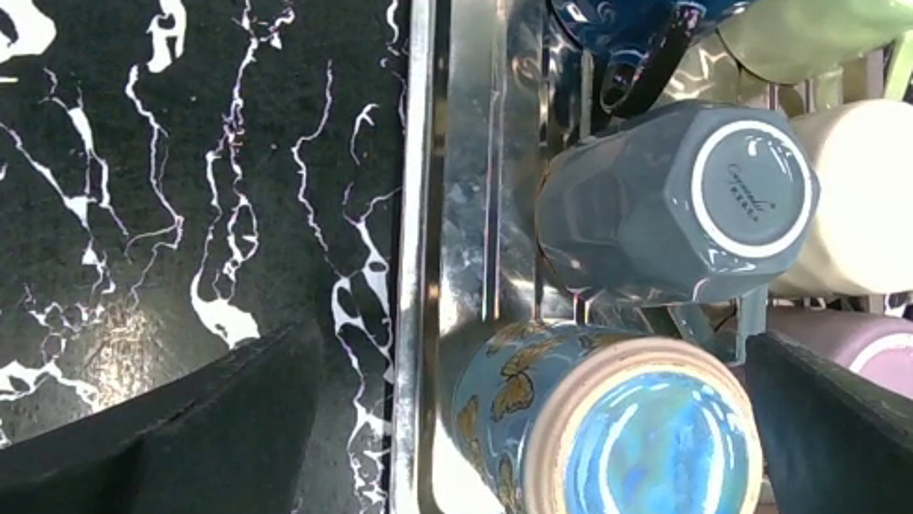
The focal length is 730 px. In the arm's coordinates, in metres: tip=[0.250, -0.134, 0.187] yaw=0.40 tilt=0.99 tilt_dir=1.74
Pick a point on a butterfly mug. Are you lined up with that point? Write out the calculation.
Butterfly mug: pixel (647, 457)
Where the gripper would land, going straight down: (406, 326)
Gap right in the image ~ 0.059 m
Gap up in the image ~ -0.037 m
Image right, in the arm's axes = (cos(yaw), sin(yaw)) = (cos(0.40), sin(0.40)) = (0.921, 0.389)
Image up, in the arm's axes = (-sin(yaw), cos(yaw)) = (-0.389, 0.921)
Move = gap right * image right + gap up * image up = 0.059 * (0.921, 0.389) + (-0.037) * (-0.389, 0.921) = (0.069, -0.011) m
New position = tip + move = (0.250, -0.134) + (0.069, -0.011) = (0.319, -0.145) m
Distance to move = sqrt(0.069**2 + (-0.011)**2) = 0.070 m
Lined up (within 0.02 m)? 0.070 >= 0.02, so no
